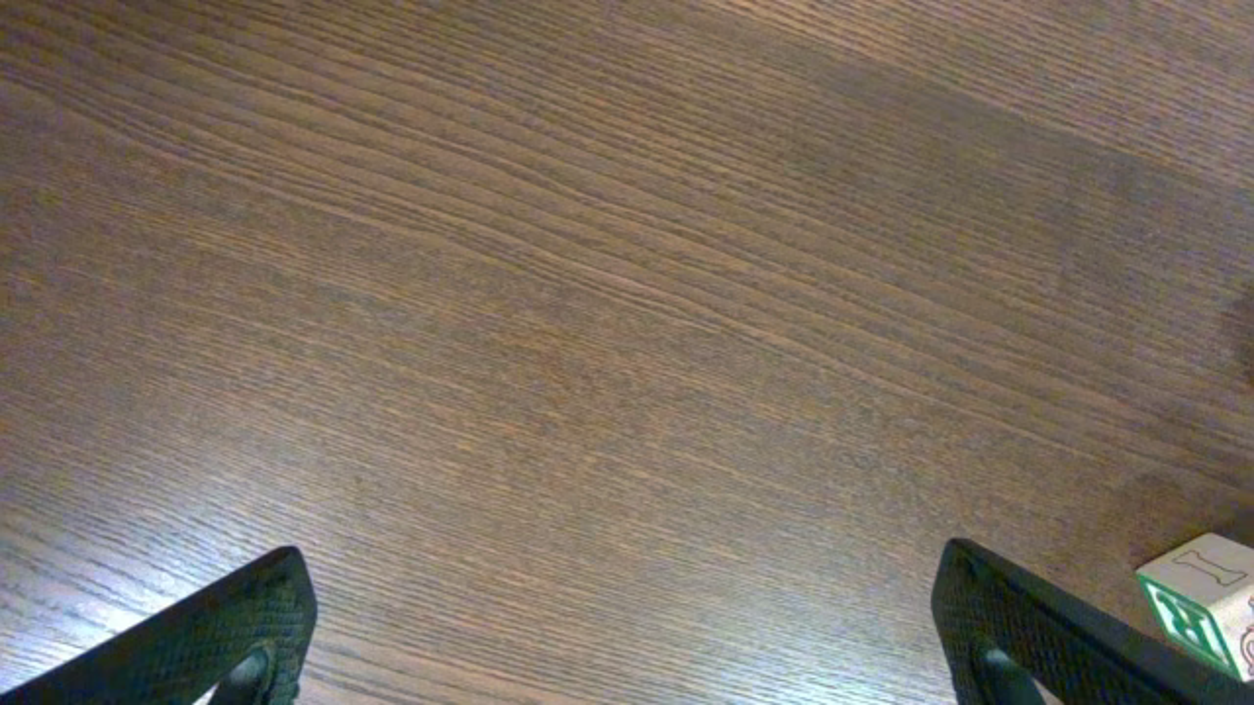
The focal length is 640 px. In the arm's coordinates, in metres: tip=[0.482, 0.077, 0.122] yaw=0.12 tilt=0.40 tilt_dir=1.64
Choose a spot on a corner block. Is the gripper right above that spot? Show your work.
Corner block: at (1198, 600)
Going straight down, the gripper lands at: (619, 429)
Error right in the picture ≈ 0.191 m
Error up in the picture ≈ -0.052 m
Picture right, in the arm's axes = (cos(yaw), sin(yaw)) = (cos(0.12), sin(0.12)) = (0.993, 0.120)
Picture up, in the arm's axes = (-sin(yaw), cos(yaw)) = (-0.120, 0.993)
Move = error right · picture right + error up · picture up = 0.191 · (0.993, 0.120) + (-0.052) · (-0.120, 0.993) = (0.196, -0.029) m
Target = tip + move = (0.482, 0.077) + (0.196, -0.029) = (0.678, 0.048) m
Length of the move = √(0.196² + (-0.029)²) = 0.198 m
Lined up (within 0.02 m)? 0.198 ≥ 0.02, so no
